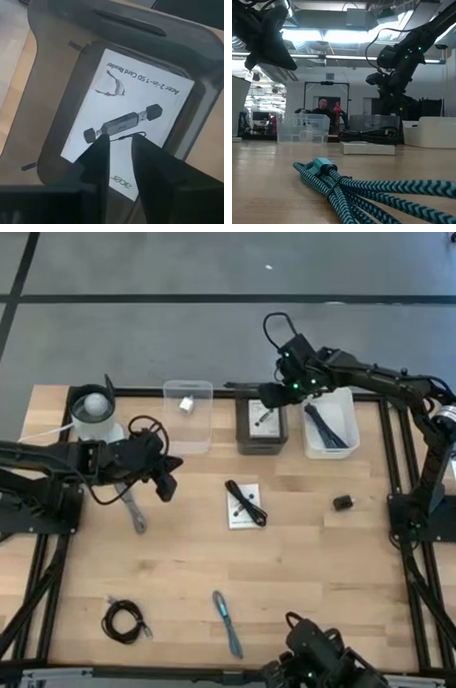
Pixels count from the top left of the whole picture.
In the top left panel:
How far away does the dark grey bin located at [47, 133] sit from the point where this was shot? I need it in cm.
Approximately 23.1 cm
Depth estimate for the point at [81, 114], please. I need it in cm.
Approximately 19.6 cm
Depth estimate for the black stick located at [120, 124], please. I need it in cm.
Approximately 18.4 cm
